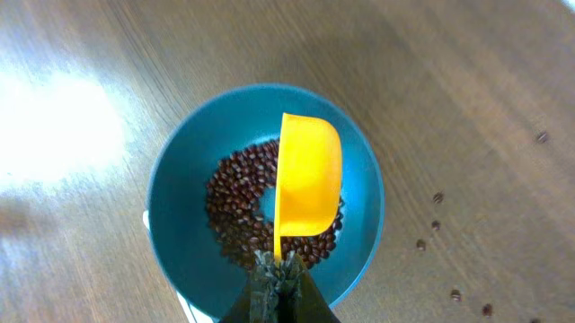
<question>Determine the lateral and vertical displacement of the end effector required to align it with the yellow scoop in the gripper's frame. Reply in plain English.</question>
<answer>Needs 11 mm to the right and 6 mm up to point at the yellow scoop.</answer>
<question>Is the robot's tool lined up with the bowl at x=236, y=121, allowing 20 mm of error? Return a boolean.</question>
<answer>false</answer>
<question>The bowl — how far ahead of the fingertips along the approach axis? Tell me briefly.</question>
<answer>About 169 mm along the axis.</answer>
